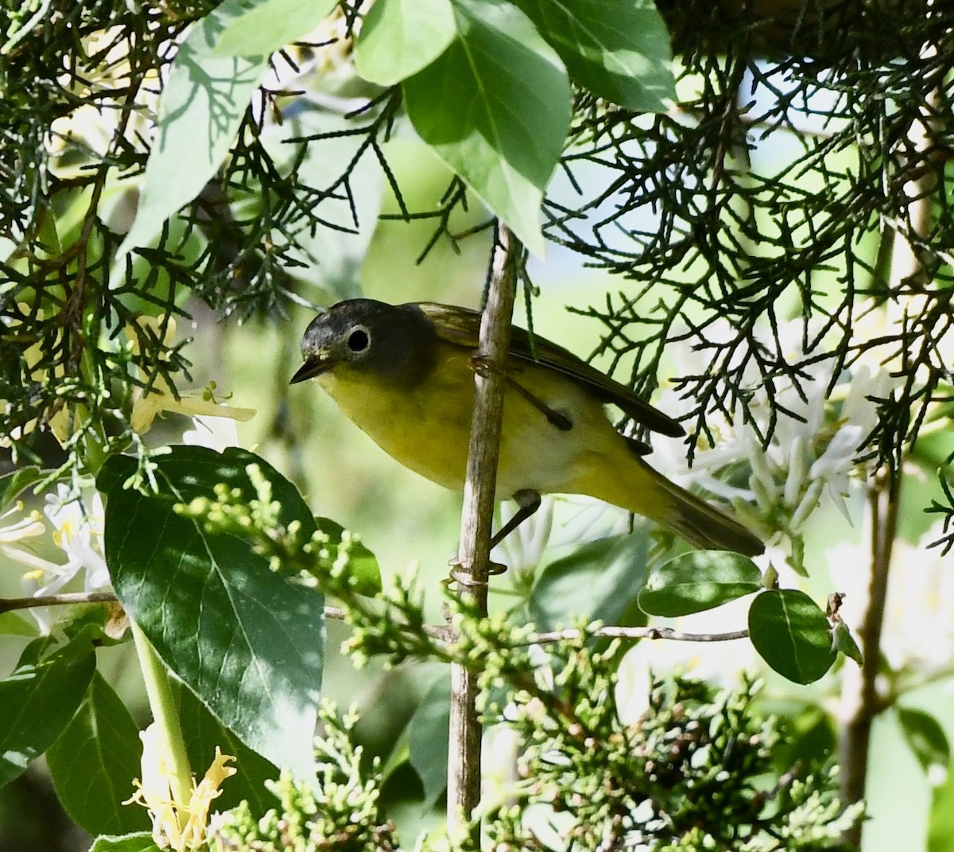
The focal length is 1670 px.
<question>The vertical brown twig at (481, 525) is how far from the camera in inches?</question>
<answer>14.4 inches</answer>
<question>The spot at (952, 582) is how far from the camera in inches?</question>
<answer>19.1 inches</answer>
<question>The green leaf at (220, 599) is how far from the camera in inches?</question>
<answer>13.8 inches</answer>
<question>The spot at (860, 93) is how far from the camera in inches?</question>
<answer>14.9 inches</answer>
